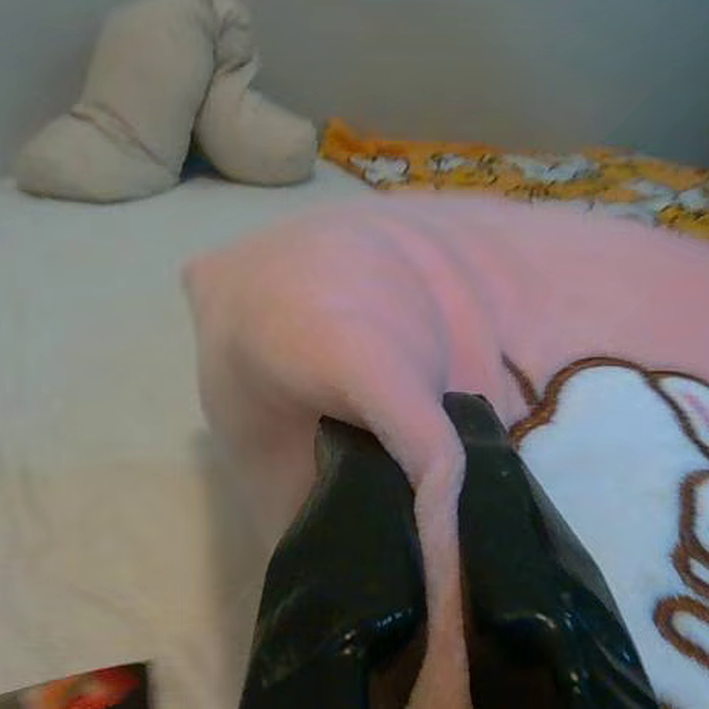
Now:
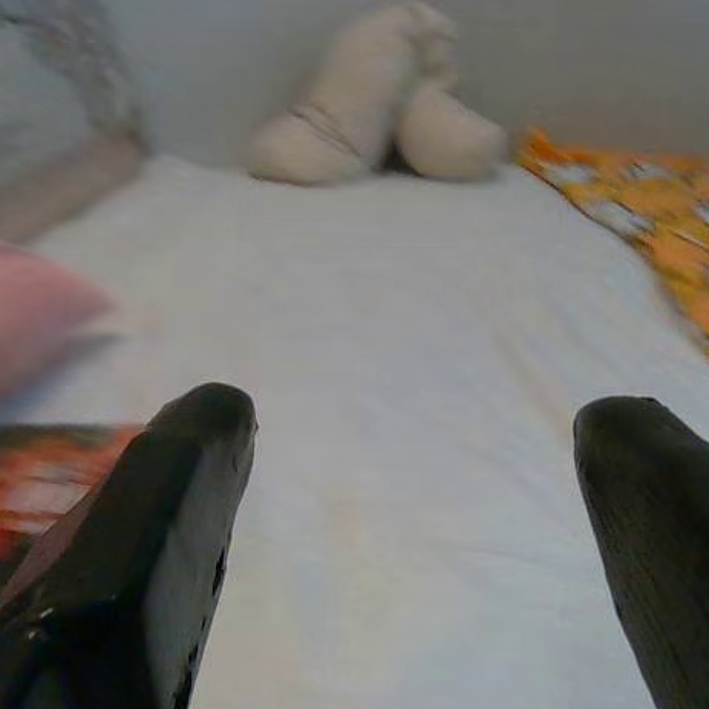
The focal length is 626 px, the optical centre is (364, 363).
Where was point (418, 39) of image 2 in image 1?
[210, 26]
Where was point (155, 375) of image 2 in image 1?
[19, 556]
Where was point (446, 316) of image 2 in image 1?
hidden
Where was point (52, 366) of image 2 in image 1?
out of view
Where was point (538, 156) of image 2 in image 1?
[342, 149]
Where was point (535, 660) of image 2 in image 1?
out of view
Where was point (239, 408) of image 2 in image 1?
on the gripper
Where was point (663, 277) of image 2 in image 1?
hidden
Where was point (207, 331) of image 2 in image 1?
[63, 459]
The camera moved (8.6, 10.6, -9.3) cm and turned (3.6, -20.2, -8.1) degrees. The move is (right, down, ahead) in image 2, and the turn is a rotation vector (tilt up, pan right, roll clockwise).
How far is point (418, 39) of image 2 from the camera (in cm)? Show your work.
In image 1: (210, 26)
Lens distortion: small
With the camera's turn undone = (210, 26) rotated by (-3.6, 20.2, 8.1) degrees = (479, 76)
Parallax in x = 479 - 418 = 61 px
Pixels from centre = 479 - 364 = 115 px
Depth = (focal length × move right - pixels from centre × move ahead) / parallax = (626 × 8.6 - 115 × (-9.3)) / 61 = (5383.6 - (-1069.5)) / 61 = 6453.1 / 61 = 105.8 cm
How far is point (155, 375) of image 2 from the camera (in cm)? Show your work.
In image 1: (19, 556)
Lens distortion: small
With the camera's turn undone = (19, 556) rotated by (-3.6, 20.2, 8.1) degrees = (242, 543)
Parallax in y = 543 - 375 = 168 px
Pixels from centre = 543 - 363 = 180 px
Depth = (focal length × move down - pixels from centre × move ahead) / parallax = (626 × 10.6 - 180 × (-9.3)) / 168 = (6635.6 - (-1674)) / 168 = 8309.6 / 168 = 49.5 cm
